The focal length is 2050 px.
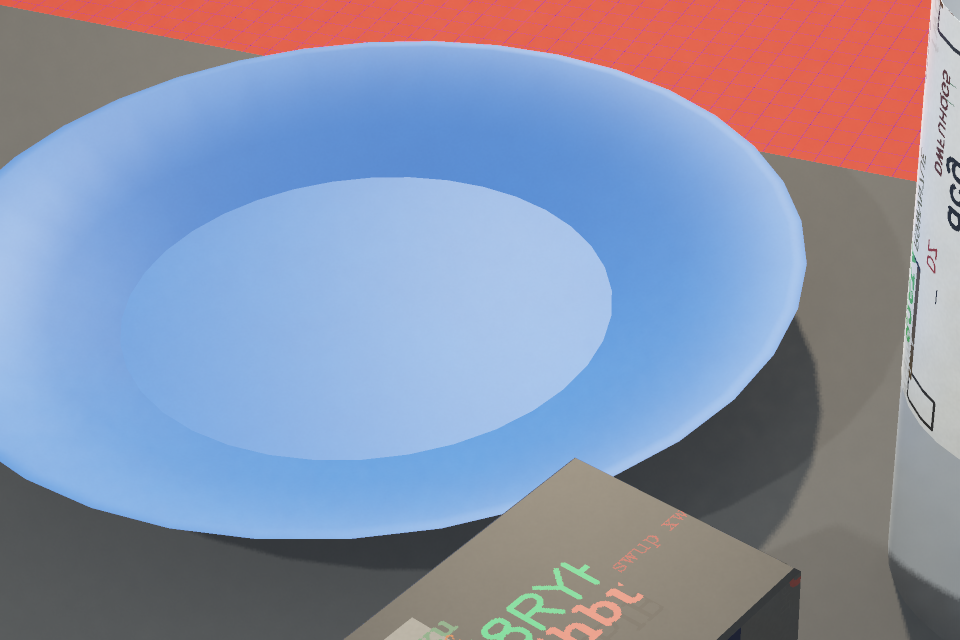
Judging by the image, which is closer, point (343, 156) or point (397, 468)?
point (397, 468)

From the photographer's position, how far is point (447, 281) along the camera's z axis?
0.448m

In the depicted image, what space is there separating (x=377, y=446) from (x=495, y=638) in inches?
4.01

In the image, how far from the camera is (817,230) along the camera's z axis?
0.464 metres

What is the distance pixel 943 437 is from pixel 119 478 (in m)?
0.150

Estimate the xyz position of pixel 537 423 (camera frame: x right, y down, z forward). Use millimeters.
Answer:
(11, 20, 401)

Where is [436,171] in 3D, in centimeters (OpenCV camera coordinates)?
(-1.0, -3.5, 48.5)

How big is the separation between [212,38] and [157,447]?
2030 mm

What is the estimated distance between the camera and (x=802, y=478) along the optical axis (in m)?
0.394

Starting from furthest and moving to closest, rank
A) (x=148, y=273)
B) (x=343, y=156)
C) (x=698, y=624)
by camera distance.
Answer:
(x=343, y=156)
(x=148, y=273)
(x=698, y=624)

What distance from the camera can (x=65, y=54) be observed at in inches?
21.85

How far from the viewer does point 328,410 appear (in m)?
0.413

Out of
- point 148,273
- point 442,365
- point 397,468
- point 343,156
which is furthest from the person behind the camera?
point 343,156

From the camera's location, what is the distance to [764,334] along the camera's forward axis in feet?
1.316

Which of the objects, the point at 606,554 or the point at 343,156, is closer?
the point at 606,554

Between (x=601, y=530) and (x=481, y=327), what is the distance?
11.5cm

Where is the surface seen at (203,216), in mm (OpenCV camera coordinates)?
(-64, -24, 474)

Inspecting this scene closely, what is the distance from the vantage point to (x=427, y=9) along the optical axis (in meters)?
2.413

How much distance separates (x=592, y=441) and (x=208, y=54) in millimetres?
213

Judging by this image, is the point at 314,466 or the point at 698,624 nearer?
the point at 698,624

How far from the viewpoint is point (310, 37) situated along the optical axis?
2.370 metres

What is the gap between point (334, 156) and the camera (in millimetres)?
489

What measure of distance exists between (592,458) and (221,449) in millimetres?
76
